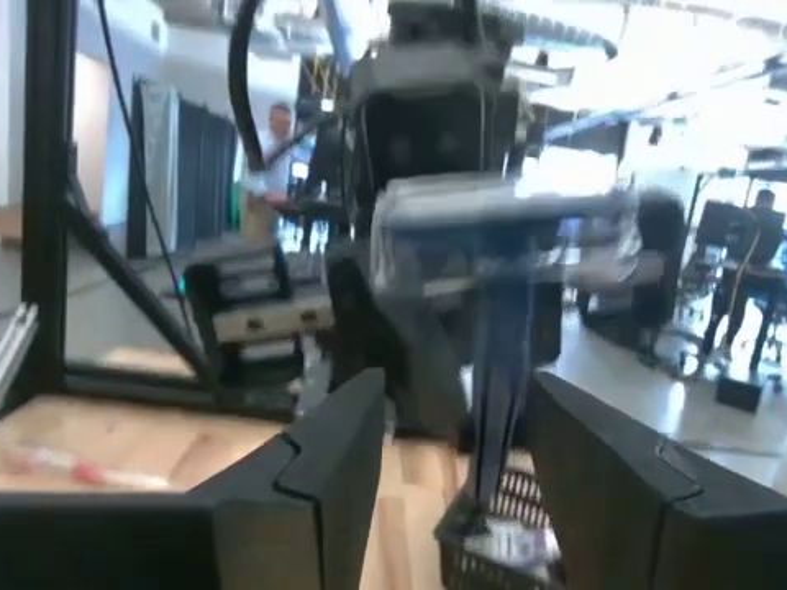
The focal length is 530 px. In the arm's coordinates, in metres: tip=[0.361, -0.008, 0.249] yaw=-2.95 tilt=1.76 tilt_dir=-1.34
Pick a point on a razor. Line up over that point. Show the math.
Razor: pixel (505, 312)
Where the gripper would land: (469, 388)
Offset right in the picture ≈ 0.003 m
Offset up in the picture ≈ -0.005 m (measured parallel to the ground, though from here the point appears above the landing spot)
Picture right, in the arm's axes = (cos(yaw), sin(yaw)) = (cos(-2.95), sin(-2.95)) = (-0.982, -0.190)
Picture up, in the arm's axes = (-sin(yaw), cos(yaw)) = (0.190, -0.982)
Move = offset right · picture right + offset up · picture up = 0.003 · (-0.982, -0.190) + (-0.005) · (0.190, -0.982) = (-0.004, 0.004) m
Goal = tip + move = (0.361, -0.008) + (-0.004, 0.004) = (0.357, -0.004) m
Distance to move = √((-0.004)² + 0.004²) = 0.006 m
Already lined up (within 0.02 m)? 0.006 < 0.02, so yes
